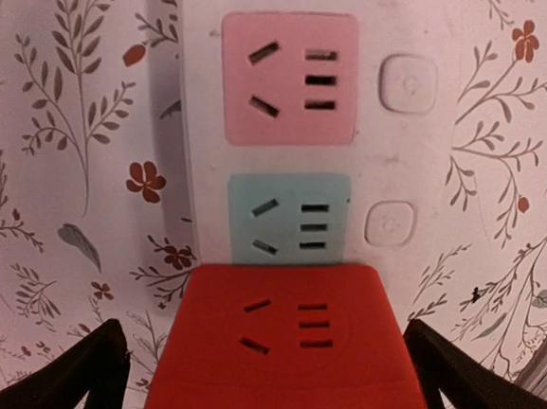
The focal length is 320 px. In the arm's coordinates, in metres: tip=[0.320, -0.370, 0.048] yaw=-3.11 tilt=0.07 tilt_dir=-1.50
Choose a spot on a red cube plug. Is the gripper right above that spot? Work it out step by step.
Red cube plug: at (284, 339)
Going straight down, the gripper lands at: (264, 265)
Offset right in the picture ≈ 0.005 m
Offset up in the picture ≈ 0.023 m (measured parallel to the ground, though from here the point appears below the landing spot)
Picture right, in the arm's axes = (cos(yaw), sin(yaw)) = (cos(-3.11), sin(-3.11)) = (-1.000, -0.032)
Picture up, in the arm's axes = (-sin(yaw), cos(yaw)) = (0.032, -1.000)
Move = offset right · picture right + offset up · picture up = 0.005 · (-1.000, -0.032) + 0.023 · (0.032, -1.000) = (-0.004, -0.023) m
Goal = tip + move = (0.320, -0.370) + (-0.004, -0.023) = (0.316, -0.393) m
Length of the move = √((-0.004)² + (-0.023)²) = 0.023 m
Lined up (within 0.02 m)? 0.023 ≥ 0.02, so no
